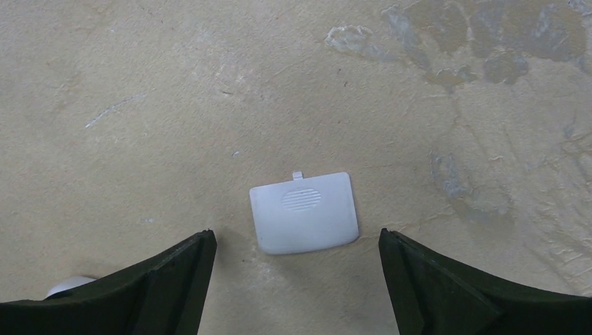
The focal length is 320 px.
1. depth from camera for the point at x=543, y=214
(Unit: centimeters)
15.0cm or so.
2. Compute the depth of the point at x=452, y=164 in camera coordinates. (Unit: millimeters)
150mm or so.
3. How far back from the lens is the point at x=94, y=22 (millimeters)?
Estimated at 154mm.
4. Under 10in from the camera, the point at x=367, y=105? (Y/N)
Y
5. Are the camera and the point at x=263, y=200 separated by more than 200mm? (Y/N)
N
